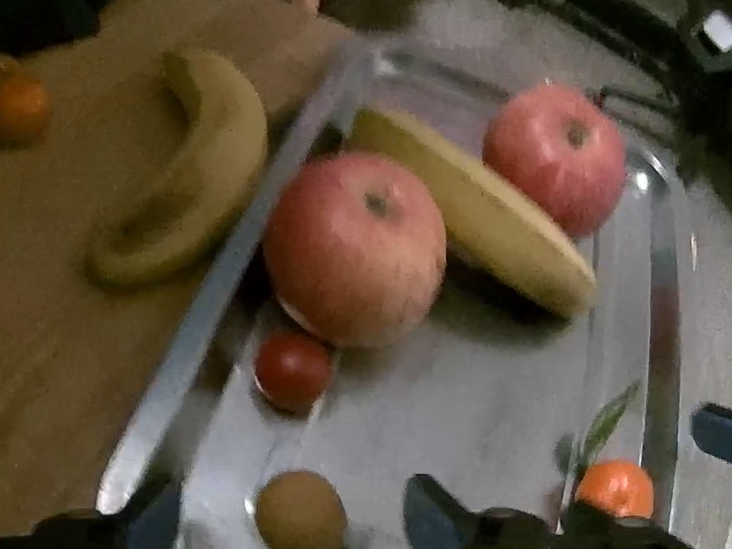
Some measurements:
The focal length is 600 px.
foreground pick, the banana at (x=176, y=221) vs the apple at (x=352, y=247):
The apple.
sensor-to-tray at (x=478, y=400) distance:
220 mm.
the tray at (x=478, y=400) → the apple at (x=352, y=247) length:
83 mm.
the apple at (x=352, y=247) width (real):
60 mm.
